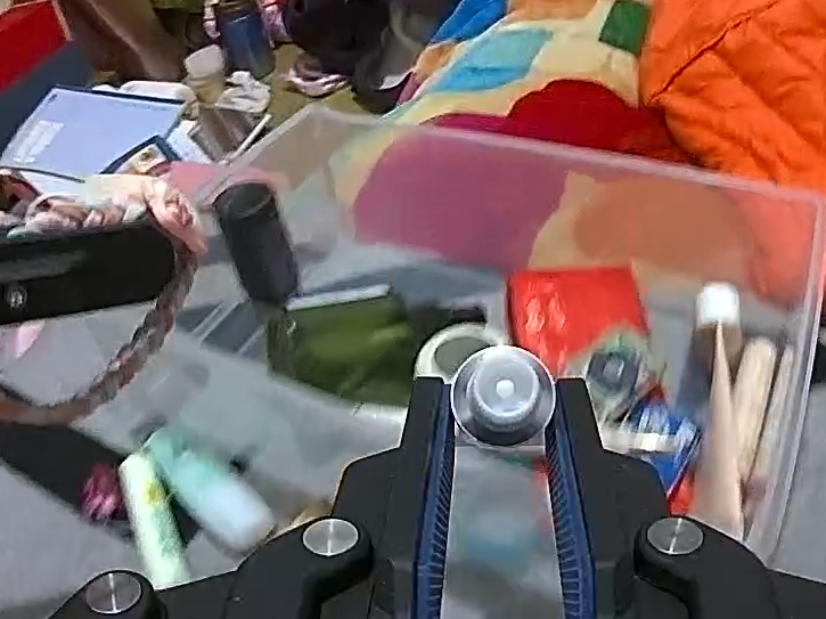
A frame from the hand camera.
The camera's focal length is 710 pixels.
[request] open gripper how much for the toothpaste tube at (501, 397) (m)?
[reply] 0.017 m
